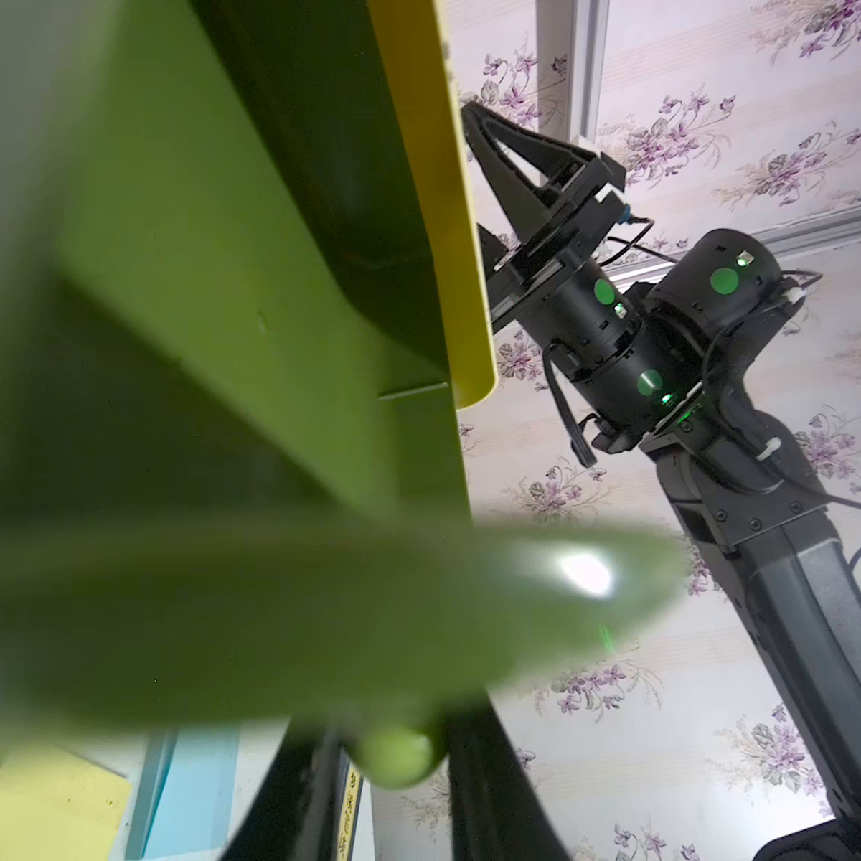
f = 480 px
The light blue sticky note seen at (x=190, y=823) is located 0.297 m from the end effector's fingertips.
